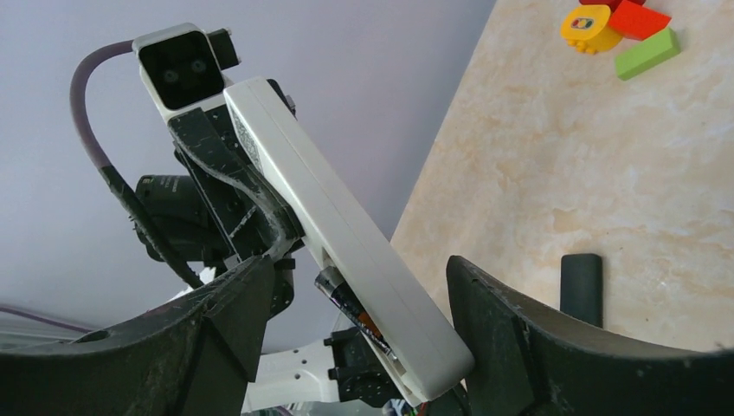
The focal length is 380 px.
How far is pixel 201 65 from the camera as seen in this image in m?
0.236

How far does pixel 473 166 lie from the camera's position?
22.46 inches

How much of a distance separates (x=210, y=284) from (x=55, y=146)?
2.071 feet

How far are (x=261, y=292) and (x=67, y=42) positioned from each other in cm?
60.6

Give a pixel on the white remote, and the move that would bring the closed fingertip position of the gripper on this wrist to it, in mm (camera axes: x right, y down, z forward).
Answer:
[346, 235], offset (-3, -12, -19)

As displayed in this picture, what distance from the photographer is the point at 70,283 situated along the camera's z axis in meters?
0.638

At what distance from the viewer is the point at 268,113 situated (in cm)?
15.5

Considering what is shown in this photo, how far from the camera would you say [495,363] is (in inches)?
3.64

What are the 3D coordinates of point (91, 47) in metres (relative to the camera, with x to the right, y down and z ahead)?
(-0.394, -0.233, 0.528)

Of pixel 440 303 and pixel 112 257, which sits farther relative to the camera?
pixel 112 257

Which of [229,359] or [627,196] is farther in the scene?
[627,196]

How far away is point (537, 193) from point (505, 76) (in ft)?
0.681

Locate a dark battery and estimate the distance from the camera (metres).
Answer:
(344, 302), 0.136 metres

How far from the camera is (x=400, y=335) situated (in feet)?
0.376

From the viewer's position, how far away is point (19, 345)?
2.071 ft

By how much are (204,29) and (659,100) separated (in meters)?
0.594

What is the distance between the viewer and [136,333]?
7.2cm

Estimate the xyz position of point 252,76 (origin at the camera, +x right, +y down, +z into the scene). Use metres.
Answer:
(-0.188, -0.219, 0.611)

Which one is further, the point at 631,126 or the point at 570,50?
the point at 570,50
